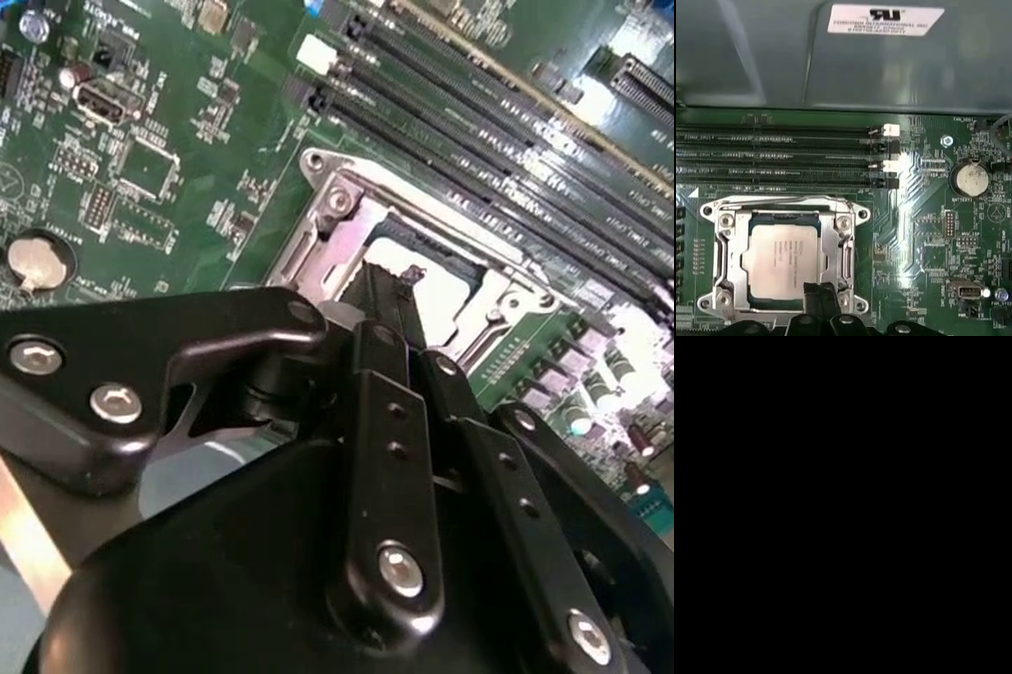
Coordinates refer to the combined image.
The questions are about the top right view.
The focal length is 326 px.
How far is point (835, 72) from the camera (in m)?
0.137
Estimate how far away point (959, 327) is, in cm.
19.8
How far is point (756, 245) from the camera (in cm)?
18.9
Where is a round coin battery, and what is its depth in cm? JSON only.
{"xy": [971, 178], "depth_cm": 19.6}
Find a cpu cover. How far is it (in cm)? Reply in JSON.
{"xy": [843, 246], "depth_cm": 19.2}
